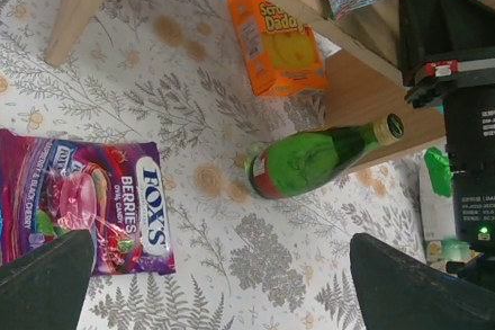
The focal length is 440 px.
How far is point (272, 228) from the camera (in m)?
0.540
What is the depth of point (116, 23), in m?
0.476
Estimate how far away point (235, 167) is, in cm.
52.7
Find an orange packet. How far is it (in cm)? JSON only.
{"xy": [281, 55], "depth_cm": 56.4}
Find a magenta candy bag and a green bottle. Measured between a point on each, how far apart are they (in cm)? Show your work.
Magenta candy bag: at (59, 186), depth ≈ 36.9 cm
Green bottle: at (308, 158), depth ≈ 46.0 cm
Difference across the image ≈ 22.8 cm
Depth difference = 46.0 − 36.9 = 9.1 cm
Total distance = √(difference across the image² + depth difference²) = √(22.8² + 9.1²) = 24.5 cm
